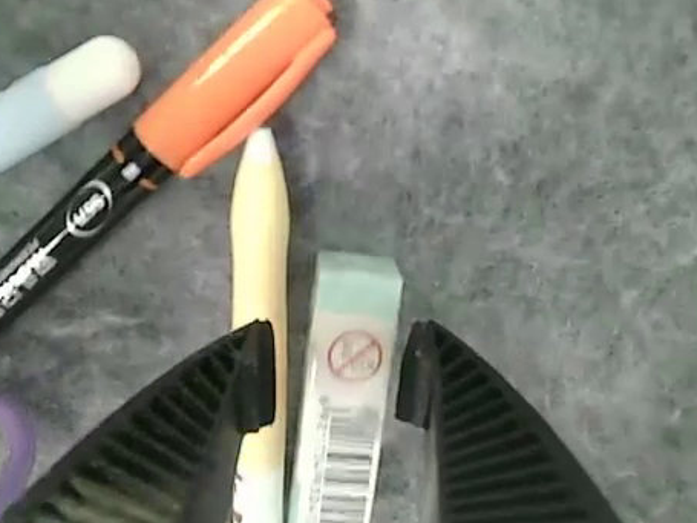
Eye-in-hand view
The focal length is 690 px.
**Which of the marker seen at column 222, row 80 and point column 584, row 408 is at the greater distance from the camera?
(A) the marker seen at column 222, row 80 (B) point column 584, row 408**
(B) point column 584, row 408

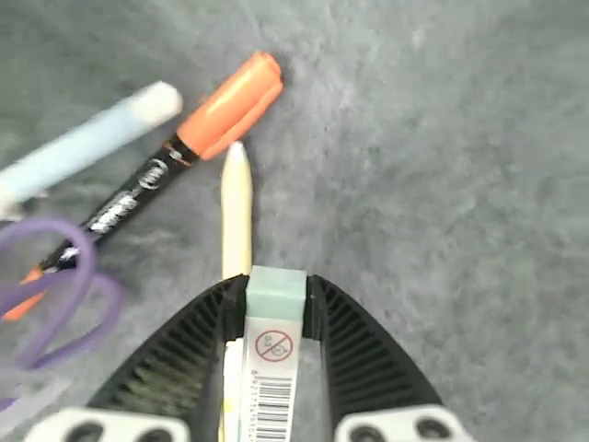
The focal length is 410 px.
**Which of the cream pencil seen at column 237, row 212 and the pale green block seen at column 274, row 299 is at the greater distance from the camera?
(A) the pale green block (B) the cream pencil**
(B) the cream pencil

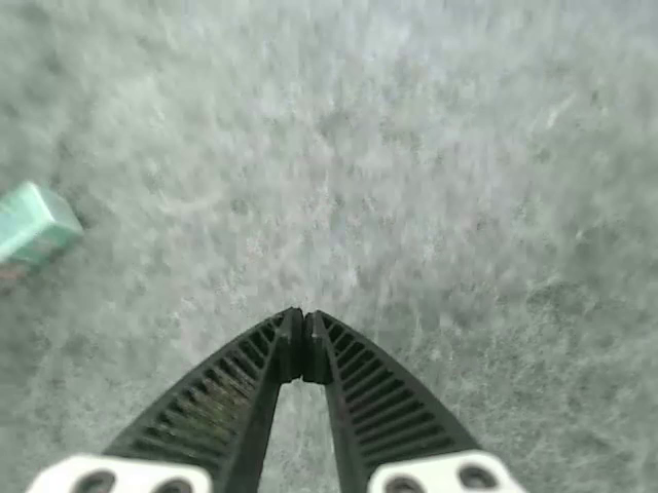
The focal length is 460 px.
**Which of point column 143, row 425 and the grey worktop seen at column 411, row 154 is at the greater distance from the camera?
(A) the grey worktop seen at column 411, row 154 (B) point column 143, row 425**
(A) the grey worktop seen at column 411, row 154

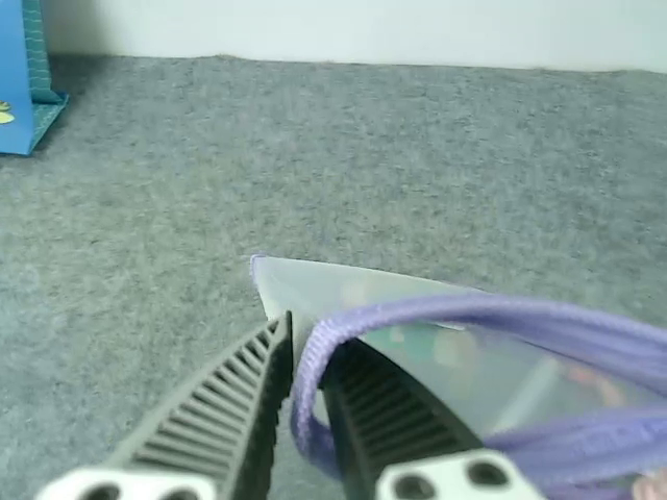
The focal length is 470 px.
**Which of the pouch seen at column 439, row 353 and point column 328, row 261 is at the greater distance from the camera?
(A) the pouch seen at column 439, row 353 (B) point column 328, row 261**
(B) point column 328, row 261

